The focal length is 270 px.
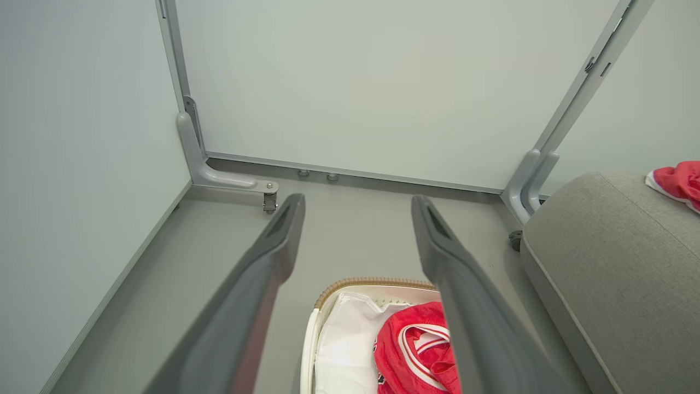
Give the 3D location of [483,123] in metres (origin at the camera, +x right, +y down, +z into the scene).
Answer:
(0.361, -0.177, 0.717)

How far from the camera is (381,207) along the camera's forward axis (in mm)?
813

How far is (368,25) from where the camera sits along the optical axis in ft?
1.88

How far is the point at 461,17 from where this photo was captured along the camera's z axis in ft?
1.85

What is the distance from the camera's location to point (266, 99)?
2.179ft

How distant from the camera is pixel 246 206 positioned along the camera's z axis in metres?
0.73

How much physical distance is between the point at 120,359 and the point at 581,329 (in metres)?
0.81

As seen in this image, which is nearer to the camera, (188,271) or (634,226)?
(634,226)

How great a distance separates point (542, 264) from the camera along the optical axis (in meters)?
0.57

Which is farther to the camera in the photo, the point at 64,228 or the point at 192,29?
the point at 192,29

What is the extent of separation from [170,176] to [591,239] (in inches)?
33.00

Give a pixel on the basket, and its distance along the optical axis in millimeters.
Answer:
(361, 284), 438 millimeters

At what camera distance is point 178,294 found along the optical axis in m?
0.52

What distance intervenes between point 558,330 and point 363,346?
464mm

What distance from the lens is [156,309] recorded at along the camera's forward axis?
1.601 feet

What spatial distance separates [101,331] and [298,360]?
351mm

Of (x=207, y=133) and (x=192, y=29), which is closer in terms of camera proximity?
(x=192, y=29)

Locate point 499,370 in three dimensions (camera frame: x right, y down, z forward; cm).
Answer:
(2.9, 3.6, 5.1)
